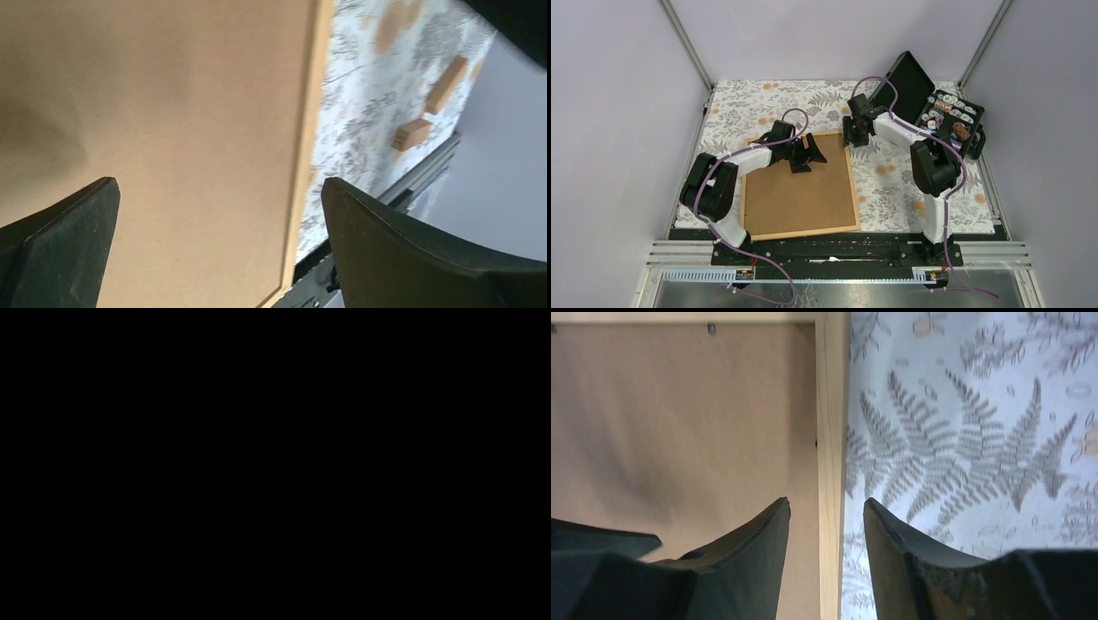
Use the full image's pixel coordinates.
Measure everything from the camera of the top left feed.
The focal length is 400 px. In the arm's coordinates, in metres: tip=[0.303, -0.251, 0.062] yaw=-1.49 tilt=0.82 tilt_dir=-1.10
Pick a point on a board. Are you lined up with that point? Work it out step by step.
Board: at (112, 42)
Going straight down, the gripper lands at: (147, 130)
Gap right in the image ~ -0.009 m
Gap up in the image ~ 0.044 m
Image right, in the arm's axes = (cos(yaw), sin(yaw)) = (cos(-1.49), sin(-1.49)) = (0.081, -0.997)
Image up, in the arm's axes = (-sin(yaw), cos(yaw)) = (0.997, 0.081)
Move = gap right * image right + gap up * image up = -0.009 * (0.081, -0.997) + 0.044 * (0.997, 0.081) = (0.043, 0.013) m
Goal = tip + move = (0.303, -0.251) + (0.043, 0.013) = (0.346, -0.238) m
Length of the move = sqrt(0.043**2 + 0.013**2) = 0.045 m
Lined up (within 0.02 m)? 0.045 >= 0.02, so no
